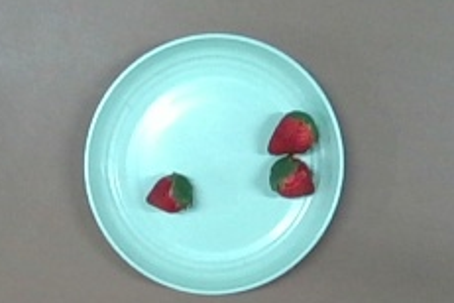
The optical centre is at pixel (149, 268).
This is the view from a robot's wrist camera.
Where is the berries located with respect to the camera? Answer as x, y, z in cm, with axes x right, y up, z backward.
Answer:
(1.7, 5.8, -58.0)
